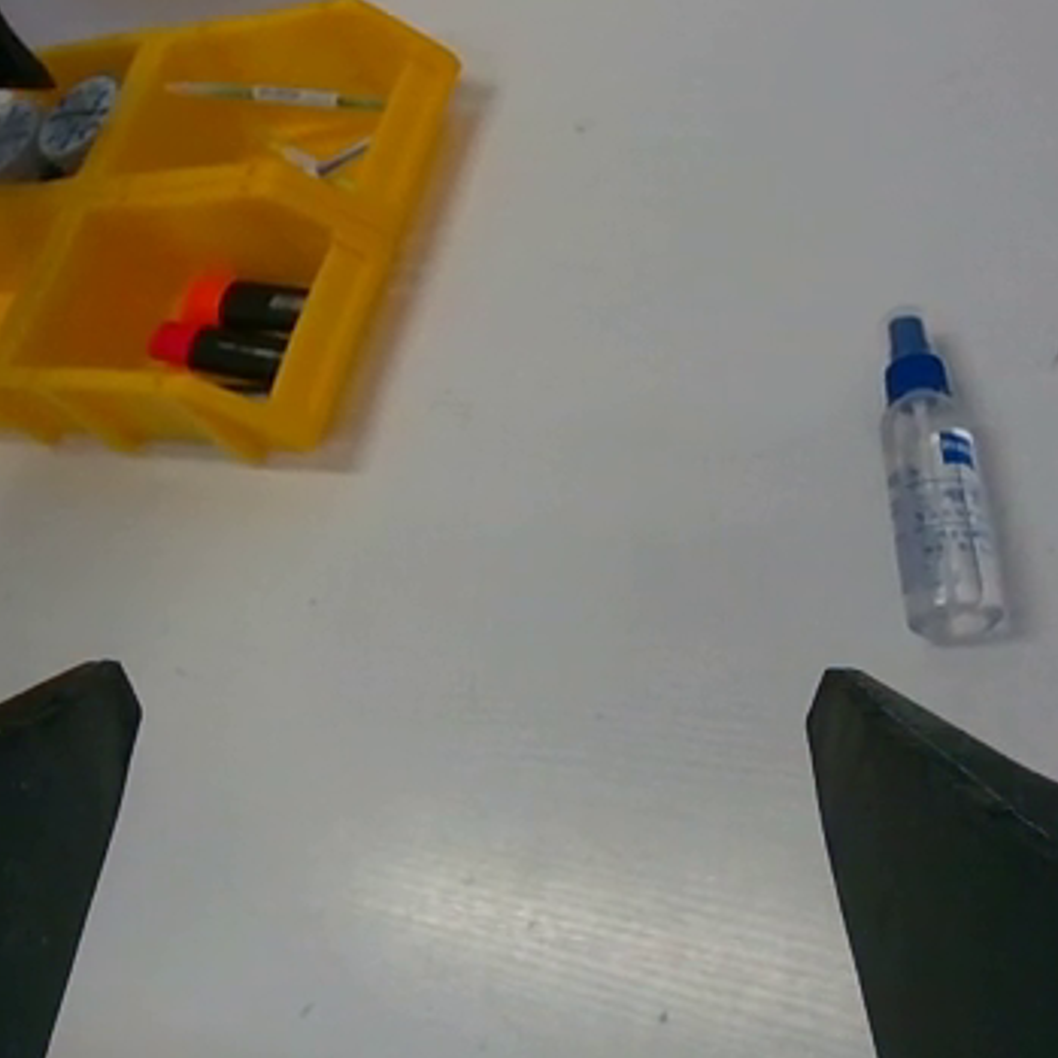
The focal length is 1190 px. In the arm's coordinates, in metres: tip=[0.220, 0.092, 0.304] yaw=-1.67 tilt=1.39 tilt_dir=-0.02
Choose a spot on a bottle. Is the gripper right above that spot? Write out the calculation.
Bottle: pixel (941, 510)
Spot straight below the gripper: (895, 997)
Offset right in the image: about 0.044 m
Offset up in the image: about 0.153 m
Image right, in the arm's axes = (cos(yaw), sin(yaw)) = (cos(-1.67), sin(-1.67)) = (-0.099, -0.995)
Image up, in the arm's axes = (-sin(yaw), cos(yaw)) = (0.995, -0.099)
Move = offset right * image right + offset up * image up = 0.044 * (-0.099, -0.995) + 0.153 * (0.995, -0.099) = (0.148, -0.059) m
Target = tip + move = (0.220, 0.092) + (0.148, -0.059) = (0.368, 0.033) m
Length of the move = sqrt(0.148^2 + (-0.059)^2) = 0.159 m
Lined up (within 0.02 m)? 0.159 >= 0.02, so no
